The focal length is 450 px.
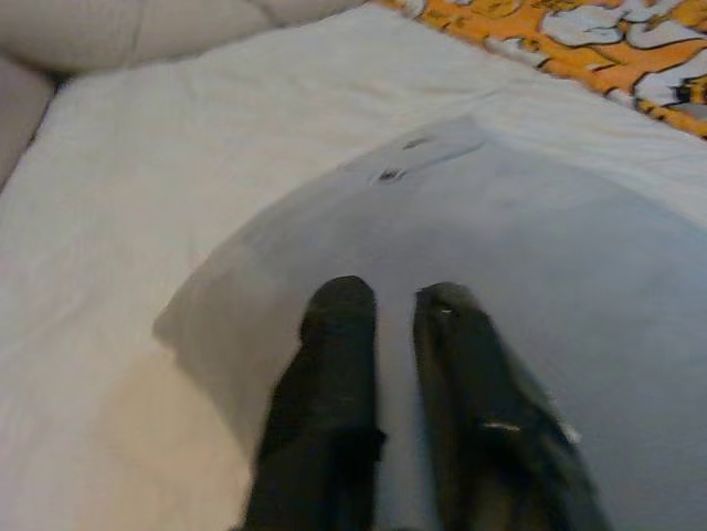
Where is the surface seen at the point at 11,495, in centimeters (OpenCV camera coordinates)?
(-21.4, 14.1, 27.7)

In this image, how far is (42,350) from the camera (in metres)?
0.363

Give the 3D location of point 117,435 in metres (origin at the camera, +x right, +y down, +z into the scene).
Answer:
(-0.160, 0.112, 0.297)

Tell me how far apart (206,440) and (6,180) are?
1.764ft

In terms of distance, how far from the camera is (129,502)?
0.867ft

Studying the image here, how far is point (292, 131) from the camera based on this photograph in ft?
1.923

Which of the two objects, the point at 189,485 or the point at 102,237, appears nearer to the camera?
the point at 189,485

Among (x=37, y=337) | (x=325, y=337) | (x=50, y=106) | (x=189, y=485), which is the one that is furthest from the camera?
(x=50, y=106)

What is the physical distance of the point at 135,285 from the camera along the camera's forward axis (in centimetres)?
40.6

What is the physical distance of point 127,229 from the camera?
47.4 centimetres

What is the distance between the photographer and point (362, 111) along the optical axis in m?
0.602

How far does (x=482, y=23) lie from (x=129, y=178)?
2.027 feet

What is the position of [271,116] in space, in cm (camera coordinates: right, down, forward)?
(-12.1, -21.1, 62.7)

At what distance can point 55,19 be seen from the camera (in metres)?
0.825

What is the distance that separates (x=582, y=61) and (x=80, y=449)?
696mm

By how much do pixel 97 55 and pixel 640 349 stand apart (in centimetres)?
104.2

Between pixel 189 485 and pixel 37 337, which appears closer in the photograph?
pixel 189 485

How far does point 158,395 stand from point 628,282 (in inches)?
11.70

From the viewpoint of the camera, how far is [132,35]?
0.866 metres

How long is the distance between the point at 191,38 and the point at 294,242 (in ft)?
2.880

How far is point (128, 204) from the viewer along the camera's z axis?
511 mm

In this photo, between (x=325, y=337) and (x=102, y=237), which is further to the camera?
(x=102, y=237)

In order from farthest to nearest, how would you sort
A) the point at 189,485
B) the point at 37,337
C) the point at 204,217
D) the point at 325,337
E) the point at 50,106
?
the point at 50,106, the point at 204,217, the point at 37,337, the point at 189,485, the point at 325,337
